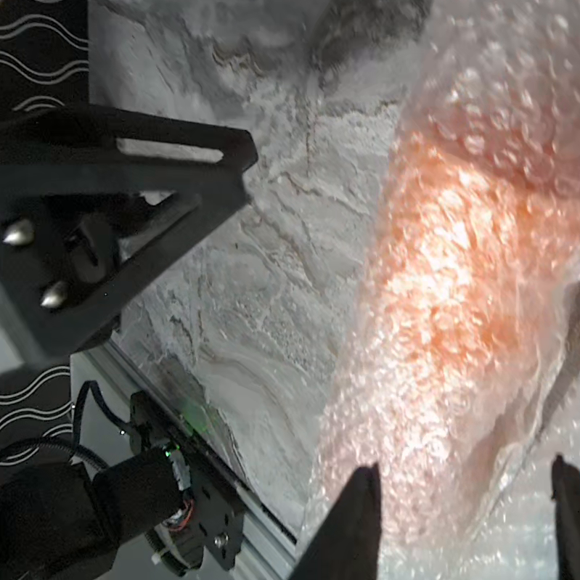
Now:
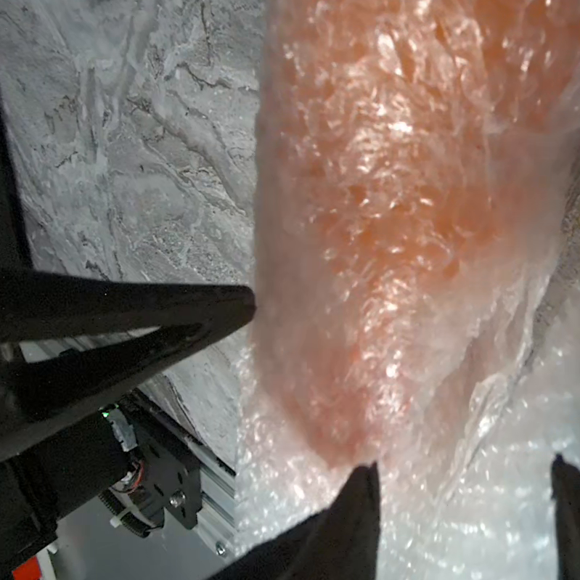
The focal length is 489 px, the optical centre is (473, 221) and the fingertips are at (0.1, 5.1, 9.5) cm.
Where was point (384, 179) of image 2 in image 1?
[452, 305]
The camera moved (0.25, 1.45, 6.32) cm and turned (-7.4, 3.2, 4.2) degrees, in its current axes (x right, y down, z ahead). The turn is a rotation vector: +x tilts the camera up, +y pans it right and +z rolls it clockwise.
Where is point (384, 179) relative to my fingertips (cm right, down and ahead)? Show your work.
Same point in image 1: (452, 305)
Lens distortion: small, but non-square pixels can throw off triangulation
Depth by eye ≈ 18.2 cm
Right of the camera ≈ -3.3 cm
Down from the camera ≈ -1.4 cm
From the fingertips = (right, down, depth) - fingertips = (-3.3, -1.4, 18.2) - (0.1, 5.1, 9.5) = (-3.4, -6.5, 8.7) cm
Is that point where the fingertips would close? no
